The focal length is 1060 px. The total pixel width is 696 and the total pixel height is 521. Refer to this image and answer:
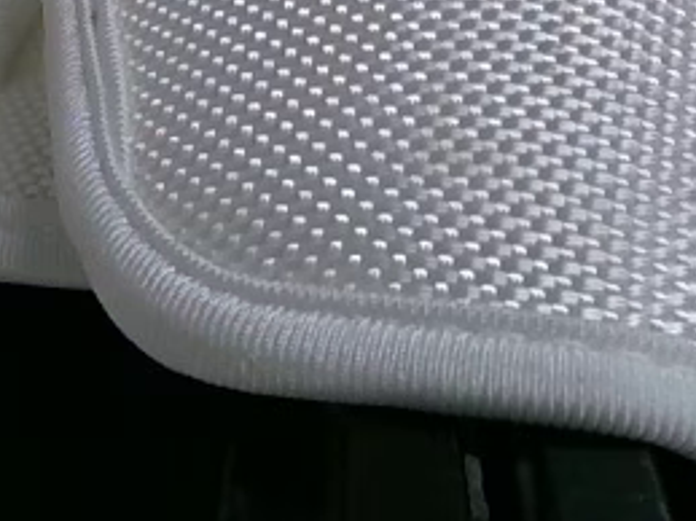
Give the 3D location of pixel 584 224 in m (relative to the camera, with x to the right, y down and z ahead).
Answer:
(0.016, -0.003, 0.072)

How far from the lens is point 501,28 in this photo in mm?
80

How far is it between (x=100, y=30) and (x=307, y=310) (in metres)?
0.035

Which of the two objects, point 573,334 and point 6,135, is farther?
point 6,135

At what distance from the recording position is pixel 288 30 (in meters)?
0.083

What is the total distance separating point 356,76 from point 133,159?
0.060ft

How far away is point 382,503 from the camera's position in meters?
0.063

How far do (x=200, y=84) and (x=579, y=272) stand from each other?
33mm

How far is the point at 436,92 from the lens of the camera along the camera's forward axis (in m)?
0.078

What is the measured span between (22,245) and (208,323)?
0.031 m

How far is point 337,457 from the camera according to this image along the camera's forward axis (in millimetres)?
67

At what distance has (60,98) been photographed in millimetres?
87

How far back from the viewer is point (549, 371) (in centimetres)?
6.5

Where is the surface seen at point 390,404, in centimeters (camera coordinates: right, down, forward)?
(0.3, 0.9, 6.7)

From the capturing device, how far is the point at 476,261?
0.070 meters

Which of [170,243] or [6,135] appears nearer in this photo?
[170,243]

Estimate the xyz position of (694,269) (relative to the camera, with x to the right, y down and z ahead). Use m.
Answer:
(0.023, 0.001, 0.071)

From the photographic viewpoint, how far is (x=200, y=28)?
86 millimetres
